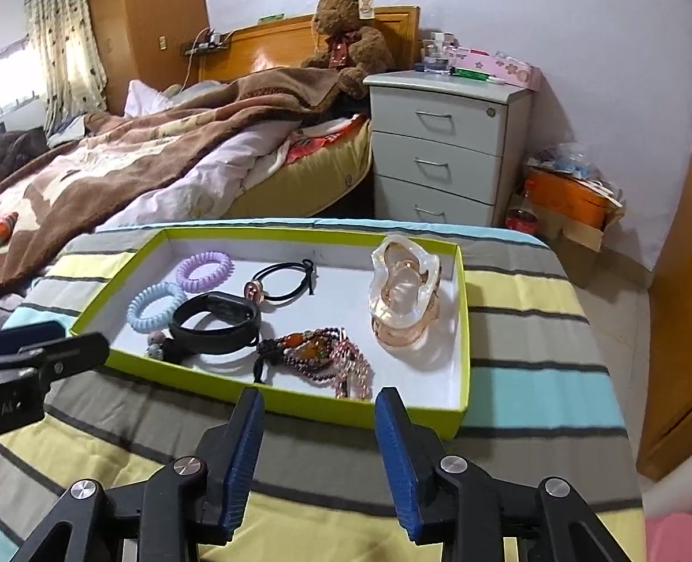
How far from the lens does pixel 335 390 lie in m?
0.203

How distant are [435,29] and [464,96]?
58.6cm

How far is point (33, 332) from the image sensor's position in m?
0.140

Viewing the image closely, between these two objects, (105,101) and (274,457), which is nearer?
(274,457)

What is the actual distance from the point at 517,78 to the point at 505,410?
106.6cm

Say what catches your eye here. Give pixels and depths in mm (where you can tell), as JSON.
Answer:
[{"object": "blue coil hair tie", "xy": [155, 306]}, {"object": "black wristband", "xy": [216, 321]}, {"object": "purple coil hair tie", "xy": [204, 271]}, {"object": "pink bead", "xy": [254, 291], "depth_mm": 256}, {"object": "striped cloth", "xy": [539, 383], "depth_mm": 200}]

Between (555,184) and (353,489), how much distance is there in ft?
3.530

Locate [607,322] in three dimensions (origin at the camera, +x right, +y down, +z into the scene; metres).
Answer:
(0.826, 0.110, 0.890)

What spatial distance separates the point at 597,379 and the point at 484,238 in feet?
0.586

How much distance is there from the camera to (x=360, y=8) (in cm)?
91.5

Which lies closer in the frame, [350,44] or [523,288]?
[523,288]

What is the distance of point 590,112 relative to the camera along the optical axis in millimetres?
889

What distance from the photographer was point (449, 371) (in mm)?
213

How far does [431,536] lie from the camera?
2.44 inches

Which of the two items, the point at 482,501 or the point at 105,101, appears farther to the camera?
the point at 105,101

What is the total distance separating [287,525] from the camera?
14.2 centimetres

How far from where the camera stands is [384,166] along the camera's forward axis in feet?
3.329

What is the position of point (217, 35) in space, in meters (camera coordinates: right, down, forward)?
(-0.681, -1.412, 1.563)
